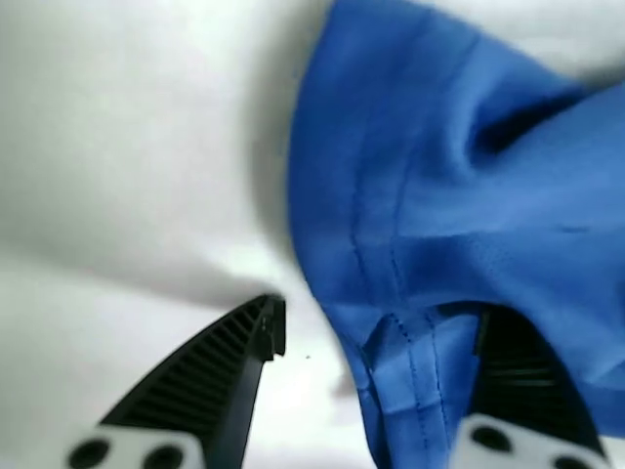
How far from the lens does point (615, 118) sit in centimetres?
8.6

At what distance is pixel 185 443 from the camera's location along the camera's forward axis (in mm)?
75

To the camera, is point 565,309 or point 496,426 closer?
point 496,426

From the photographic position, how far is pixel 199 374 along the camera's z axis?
3.63 inches

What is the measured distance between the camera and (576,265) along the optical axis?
10.7cm

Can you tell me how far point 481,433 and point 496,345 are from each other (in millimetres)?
26

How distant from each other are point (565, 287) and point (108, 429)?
0.10 meters

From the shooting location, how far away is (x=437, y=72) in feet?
0.28

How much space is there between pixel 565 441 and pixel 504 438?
0.033ft

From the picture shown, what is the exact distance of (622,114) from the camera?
8.6 cm

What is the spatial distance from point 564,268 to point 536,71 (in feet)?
0.16

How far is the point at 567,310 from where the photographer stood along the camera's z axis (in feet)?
0.36

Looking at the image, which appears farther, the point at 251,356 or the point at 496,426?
the point at 251,356

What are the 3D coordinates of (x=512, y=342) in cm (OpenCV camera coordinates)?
(4.6, 2.5, 9.7)

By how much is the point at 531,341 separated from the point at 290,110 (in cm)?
7.2

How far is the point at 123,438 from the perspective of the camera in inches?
2.97

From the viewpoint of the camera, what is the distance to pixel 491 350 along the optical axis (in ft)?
0.31

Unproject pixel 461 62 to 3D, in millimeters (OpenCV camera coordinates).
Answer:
(30, -31, 83)

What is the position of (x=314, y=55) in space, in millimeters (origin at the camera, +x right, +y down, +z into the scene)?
(2, -33, 85)
